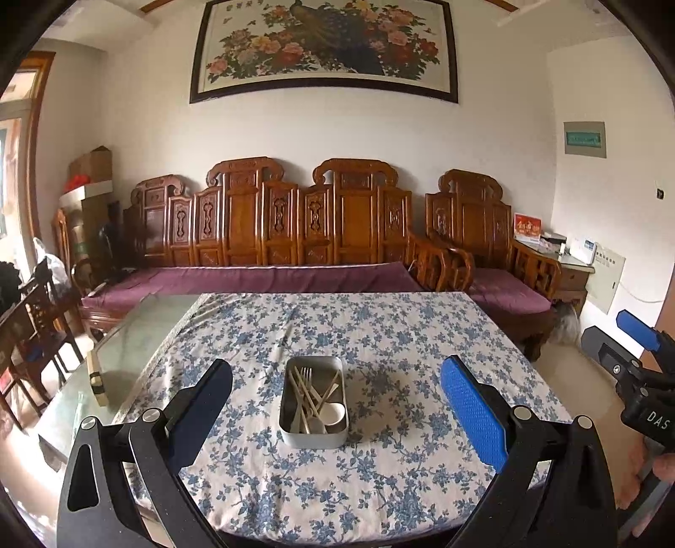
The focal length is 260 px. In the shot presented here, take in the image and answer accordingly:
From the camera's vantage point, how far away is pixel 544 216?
1585 millimetres

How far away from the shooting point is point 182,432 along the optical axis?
65 millimetres

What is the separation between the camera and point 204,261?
1.556 meters

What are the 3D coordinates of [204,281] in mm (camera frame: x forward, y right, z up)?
(1328, -744, 29)

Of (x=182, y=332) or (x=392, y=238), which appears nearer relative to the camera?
(x=182, y=332)

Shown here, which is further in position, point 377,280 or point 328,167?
point 328,167

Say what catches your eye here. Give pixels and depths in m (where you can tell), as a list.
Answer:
- carved wooden sofa (274, 228): 1.540 m
- white spoon (333, 412): 0.465 m
- small wooden block (96, 375)
- armchair (498, 253): 1.590 m
- fork (306, 378): 0.534 m
- grey metal tray (312, 439): 0.388 m

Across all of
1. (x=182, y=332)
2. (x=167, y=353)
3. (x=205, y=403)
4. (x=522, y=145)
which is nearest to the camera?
(x=205, y=403)

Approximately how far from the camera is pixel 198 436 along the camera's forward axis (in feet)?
0.245

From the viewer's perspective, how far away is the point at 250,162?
4.689ft

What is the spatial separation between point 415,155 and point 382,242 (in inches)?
24.70

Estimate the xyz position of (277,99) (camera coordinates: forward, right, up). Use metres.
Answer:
(1.302, -0.380, 1.189)

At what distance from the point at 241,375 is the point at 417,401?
415 mm

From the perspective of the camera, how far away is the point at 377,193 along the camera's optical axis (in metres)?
1.509

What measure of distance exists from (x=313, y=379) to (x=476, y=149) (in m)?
1.774

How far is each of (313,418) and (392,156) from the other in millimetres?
1545

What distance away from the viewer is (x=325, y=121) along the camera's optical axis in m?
1.382

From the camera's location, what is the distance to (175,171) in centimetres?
143.7
